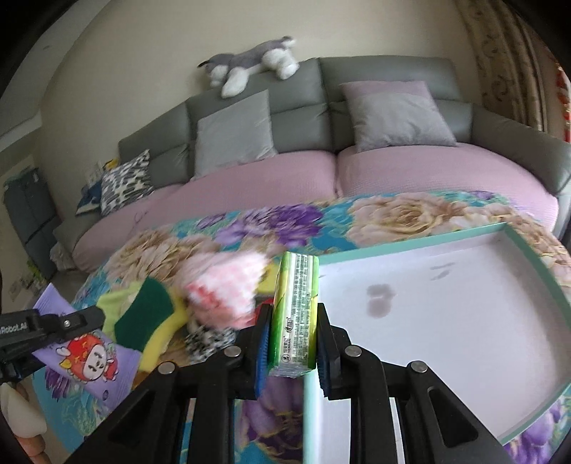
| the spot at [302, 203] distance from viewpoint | 43.6 centimeters |
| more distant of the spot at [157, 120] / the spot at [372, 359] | the spot at [157, 120] |
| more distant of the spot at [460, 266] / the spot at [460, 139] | the spot at [460, 139] |
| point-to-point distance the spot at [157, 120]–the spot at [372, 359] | 162.8 centimeters |
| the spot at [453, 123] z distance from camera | 66.9 centimeters |
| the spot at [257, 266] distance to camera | 22.6 centimeters |
